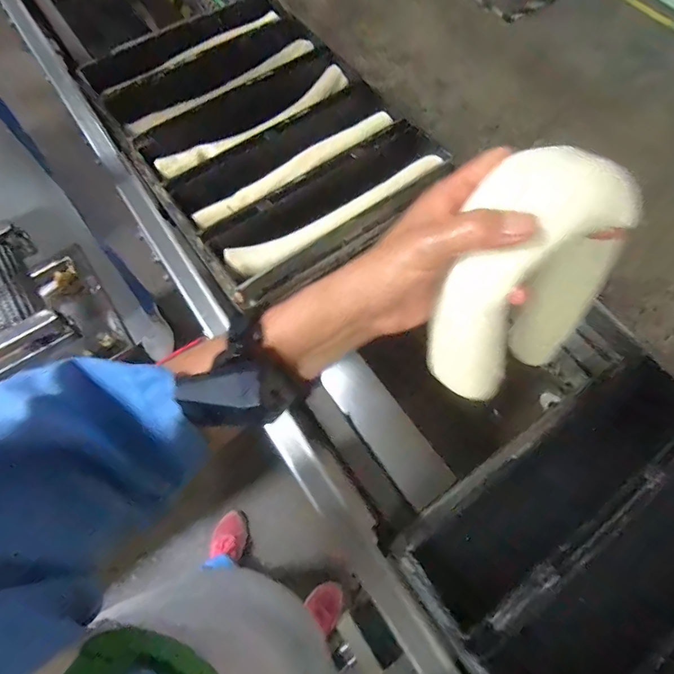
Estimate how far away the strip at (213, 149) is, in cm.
66.7
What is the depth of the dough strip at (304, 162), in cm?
63.4
